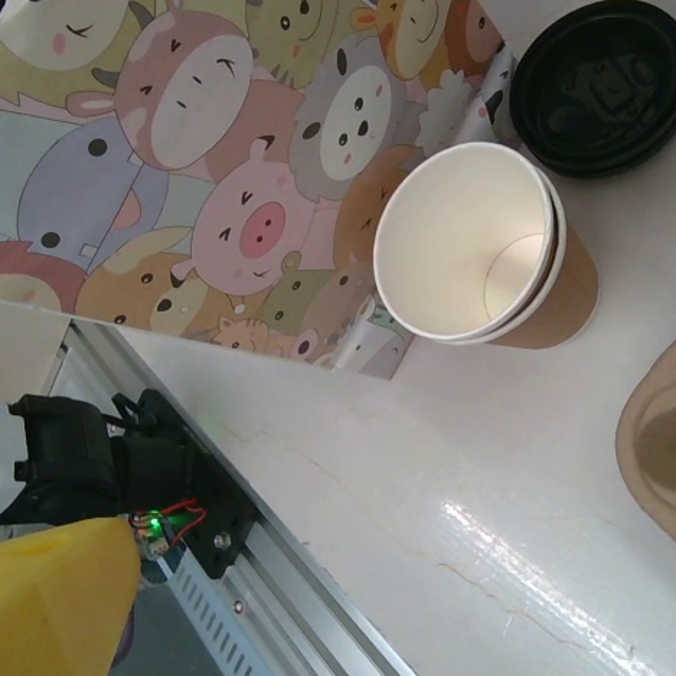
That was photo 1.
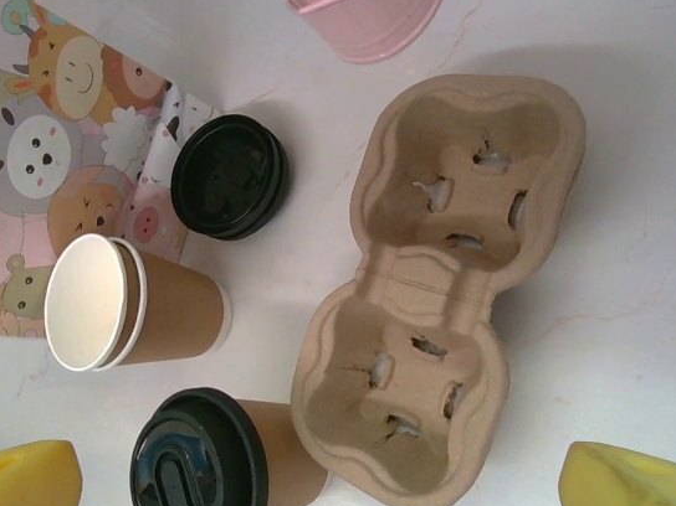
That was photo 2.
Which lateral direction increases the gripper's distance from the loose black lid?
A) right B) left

A

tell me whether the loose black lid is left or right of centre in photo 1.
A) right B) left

A

